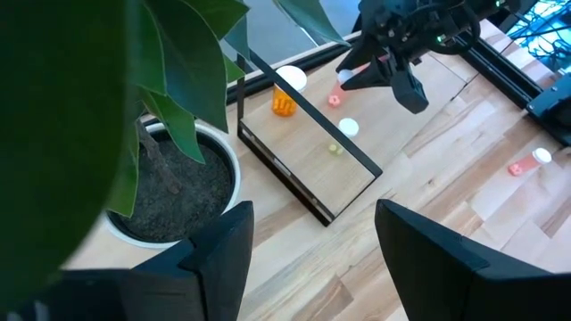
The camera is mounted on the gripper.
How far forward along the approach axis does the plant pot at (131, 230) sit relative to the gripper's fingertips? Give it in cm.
It's 13.5 cm.

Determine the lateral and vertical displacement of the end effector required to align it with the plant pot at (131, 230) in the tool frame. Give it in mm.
Aligning the claw with the plant pot at (131, 230) in the gripper's own frame takes 158 mm to the left and 96 mm down.

